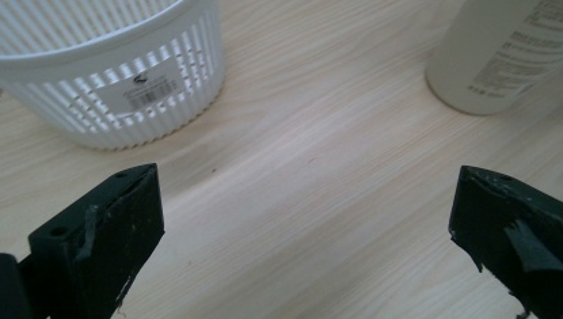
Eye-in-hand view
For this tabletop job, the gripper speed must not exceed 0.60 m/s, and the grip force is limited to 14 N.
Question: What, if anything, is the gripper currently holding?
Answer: Nothing; the gripper is empty.

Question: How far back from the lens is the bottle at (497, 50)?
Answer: Roughly 0.205 meters.

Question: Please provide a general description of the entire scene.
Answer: The photograph shows a light wood-grain surface with a white slotted plastic basket at the upper left and a pale, cylindrical container bearing printed text at the upper right, both partly cut off by the frame. Two dark gripper fingers appear at the lower left and lower right edges. The surface between them is largely clear.

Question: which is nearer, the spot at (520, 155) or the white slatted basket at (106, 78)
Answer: I'd say the white slatted basket at (106, 78).

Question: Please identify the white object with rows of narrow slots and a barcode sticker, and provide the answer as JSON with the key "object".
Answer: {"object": "basket"}

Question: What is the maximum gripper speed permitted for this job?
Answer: The maximum permitted gripper speed is 0.60 m/s.

